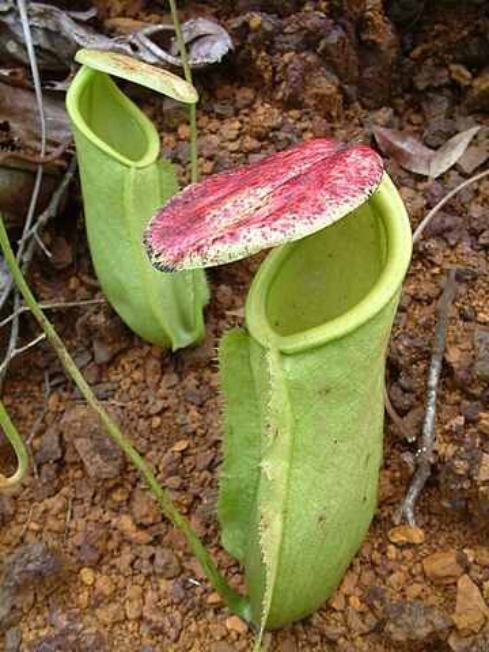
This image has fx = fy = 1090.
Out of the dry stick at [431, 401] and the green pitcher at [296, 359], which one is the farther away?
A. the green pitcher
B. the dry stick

B

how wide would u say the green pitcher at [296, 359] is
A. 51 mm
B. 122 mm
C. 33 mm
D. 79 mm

A

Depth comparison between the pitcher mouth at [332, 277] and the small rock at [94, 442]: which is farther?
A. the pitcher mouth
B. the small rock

B

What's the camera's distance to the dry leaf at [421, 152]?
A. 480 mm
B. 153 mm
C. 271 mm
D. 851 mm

A

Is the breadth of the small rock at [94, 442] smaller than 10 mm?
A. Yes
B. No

B

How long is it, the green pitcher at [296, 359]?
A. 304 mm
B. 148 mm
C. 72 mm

B

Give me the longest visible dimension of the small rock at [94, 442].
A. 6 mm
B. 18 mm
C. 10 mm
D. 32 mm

D

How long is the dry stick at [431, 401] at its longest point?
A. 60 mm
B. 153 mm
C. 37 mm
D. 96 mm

D

